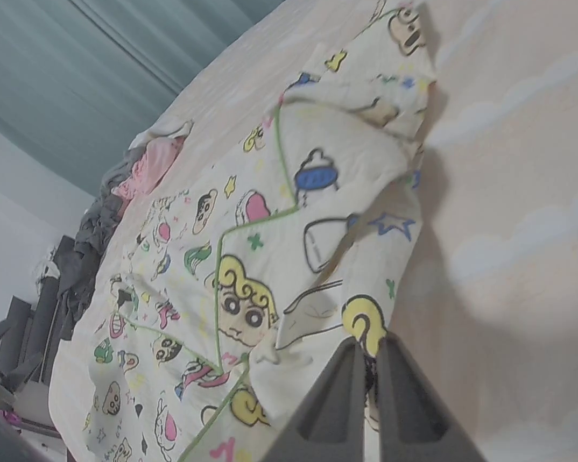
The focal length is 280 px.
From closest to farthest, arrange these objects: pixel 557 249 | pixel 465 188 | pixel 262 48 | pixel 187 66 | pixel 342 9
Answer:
1. pixel 557 249
2. pixel 465 188
3. pixel 342 9
4. pixel 262 48
5. pixel 187 66

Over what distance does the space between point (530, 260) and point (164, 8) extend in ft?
5.616

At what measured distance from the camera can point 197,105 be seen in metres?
0.785

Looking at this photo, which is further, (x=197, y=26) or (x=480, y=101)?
(x=197, y=26)

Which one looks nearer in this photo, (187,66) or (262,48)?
(262,48)

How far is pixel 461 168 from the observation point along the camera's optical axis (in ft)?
0.388

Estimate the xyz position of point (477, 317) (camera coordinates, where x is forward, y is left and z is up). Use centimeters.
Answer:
(9.1, -7.1, -3.7)

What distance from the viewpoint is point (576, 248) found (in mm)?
68

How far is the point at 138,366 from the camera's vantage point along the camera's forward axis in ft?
0.984

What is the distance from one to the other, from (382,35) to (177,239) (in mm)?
305

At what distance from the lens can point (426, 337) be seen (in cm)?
10.5

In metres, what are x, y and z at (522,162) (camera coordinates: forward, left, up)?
(0.093, -0.104, 0.029)

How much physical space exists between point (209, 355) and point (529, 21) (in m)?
0.312

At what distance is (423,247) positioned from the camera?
0.120 metres

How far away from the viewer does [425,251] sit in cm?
11.9

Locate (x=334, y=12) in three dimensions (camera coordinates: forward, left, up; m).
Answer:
(0.354, -0.054, 0.343)

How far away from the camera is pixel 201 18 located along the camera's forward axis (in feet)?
3.882

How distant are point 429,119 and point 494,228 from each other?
0.083m

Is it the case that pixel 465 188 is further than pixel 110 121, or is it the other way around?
pixel 110 121

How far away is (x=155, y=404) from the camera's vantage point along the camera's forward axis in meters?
0.243

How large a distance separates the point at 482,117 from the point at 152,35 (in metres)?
1.726

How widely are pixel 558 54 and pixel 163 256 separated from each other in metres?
0.419

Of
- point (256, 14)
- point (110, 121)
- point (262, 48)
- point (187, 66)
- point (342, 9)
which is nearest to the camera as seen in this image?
point (342, 9)
